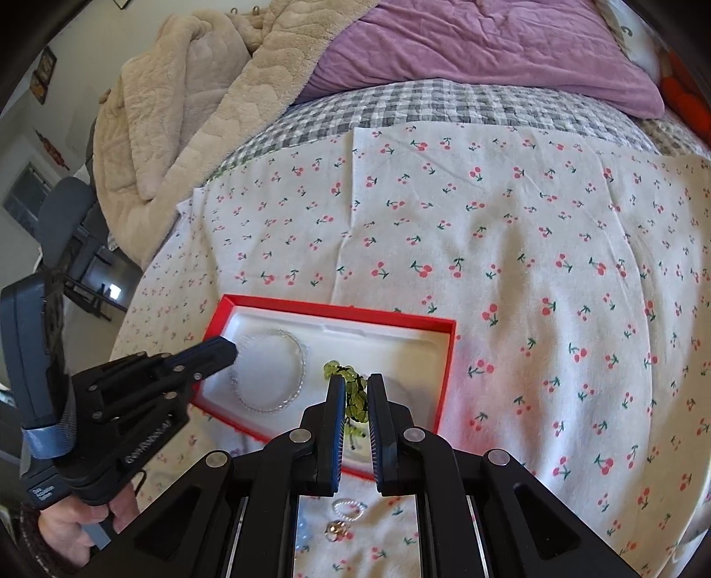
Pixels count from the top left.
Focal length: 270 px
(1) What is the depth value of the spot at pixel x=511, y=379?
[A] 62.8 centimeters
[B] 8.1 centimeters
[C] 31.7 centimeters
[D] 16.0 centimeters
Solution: [D]
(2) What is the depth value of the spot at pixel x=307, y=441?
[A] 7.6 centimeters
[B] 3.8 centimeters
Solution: [A]
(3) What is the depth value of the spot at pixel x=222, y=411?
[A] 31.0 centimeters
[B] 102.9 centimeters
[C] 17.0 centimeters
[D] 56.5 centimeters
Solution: [C]
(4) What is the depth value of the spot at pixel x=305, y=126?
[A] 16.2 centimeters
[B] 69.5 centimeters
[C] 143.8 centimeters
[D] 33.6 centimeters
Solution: [D]
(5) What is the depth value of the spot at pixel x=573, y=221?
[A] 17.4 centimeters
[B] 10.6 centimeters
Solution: [A]
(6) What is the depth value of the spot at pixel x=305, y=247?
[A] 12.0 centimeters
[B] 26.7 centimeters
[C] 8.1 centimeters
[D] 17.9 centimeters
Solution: [B]
